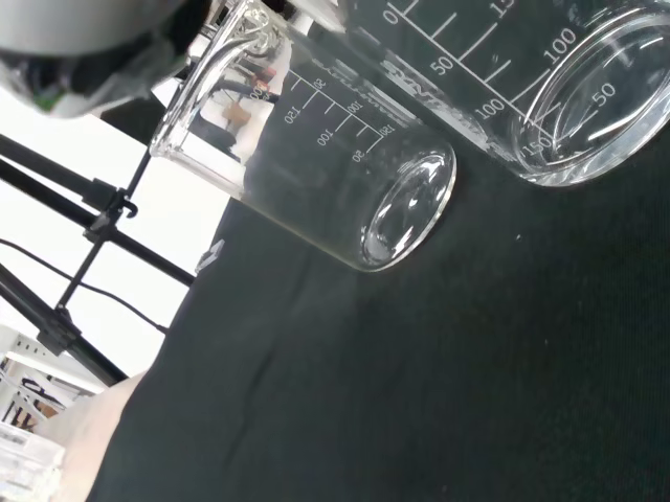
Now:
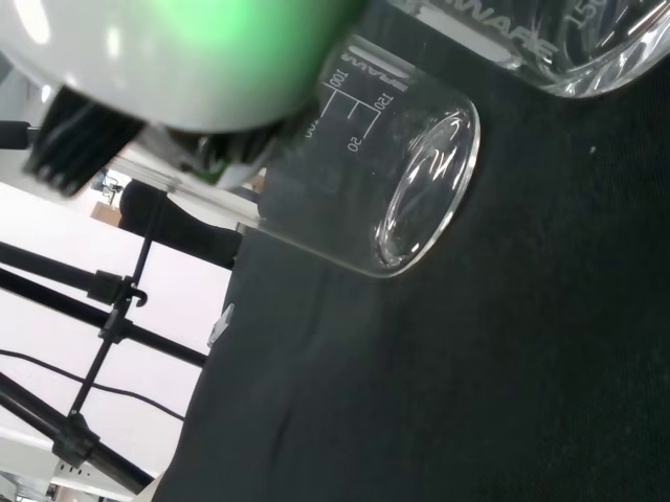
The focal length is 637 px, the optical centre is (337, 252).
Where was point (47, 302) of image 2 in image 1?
[40, 197]
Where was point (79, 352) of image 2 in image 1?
[51, 239]
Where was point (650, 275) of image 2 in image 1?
[527, 335]
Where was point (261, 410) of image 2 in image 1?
[243, 346]
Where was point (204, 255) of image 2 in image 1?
hidden
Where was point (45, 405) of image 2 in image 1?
[35, 296]
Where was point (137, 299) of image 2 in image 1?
[128, 211]
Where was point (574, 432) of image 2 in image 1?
[463, 420]
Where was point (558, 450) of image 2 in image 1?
[452, 428]
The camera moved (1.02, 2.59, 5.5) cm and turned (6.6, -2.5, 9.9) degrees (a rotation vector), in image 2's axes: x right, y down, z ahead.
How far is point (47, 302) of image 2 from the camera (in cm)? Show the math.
Same point in image 1: (40, 197)
Lens distortion: small
With the camera's turn undone = (40, 197) rotated by (-6.6, 2.5, -9.9) degrees = (74, 319)
Parallax in x = 74 − 47 = 27 px
Pixels from centre = 74 − 337 = -263 px
Depth = (focal length × move right − pixels from centre × move ahead) ÷ parallax = (637 × 1.02 − (-263) × 5.5) ÷ 27 = (649.74 − (-1446.5)) ÷ 27 = 2096.24 ÷ 27 = 77.6 cm
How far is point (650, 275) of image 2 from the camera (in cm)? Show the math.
Same point in image 1: (527, 335)
Lens distortion: small
With the camera's turn undone = (527, 335) rotated by (-6.6, 2.5, -9.9) degrees = (580, 375)
Parallax in y = 375 − 275 = 100 px
Pixels from centre = 375 − 252 = 123 px
Depth = (focal length × move down − pixels from centre × move ahead) ÷ parallax = (637 × 2.59 − 123 × 5.5) ÷ 100 = (1649.83 − 676.5) ÷ 100 = 973.33 ÷ 100 = 9.7 cm
